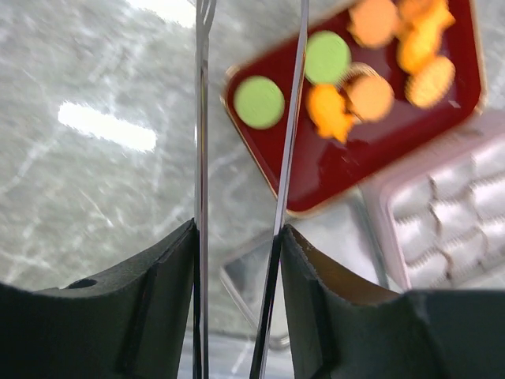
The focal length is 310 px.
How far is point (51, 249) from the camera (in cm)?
31.7
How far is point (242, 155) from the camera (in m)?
0.313
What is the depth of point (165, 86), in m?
0.273
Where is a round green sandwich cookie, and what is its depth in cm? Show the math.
Pixel: (258, 99)
Opposite edges: (240, 84), (277, 121)
Span in pixels = √((277 − 240)² + (121 − 84)²) = 52 px
Actual span ≈ 4.9 cm
Depth = focal length × actual span / span in pixels = 310 × 4.9 / 52 = 29.2 cm
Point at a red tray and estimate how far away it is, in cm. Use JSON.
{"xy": [327, 167], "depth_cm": 33.2}
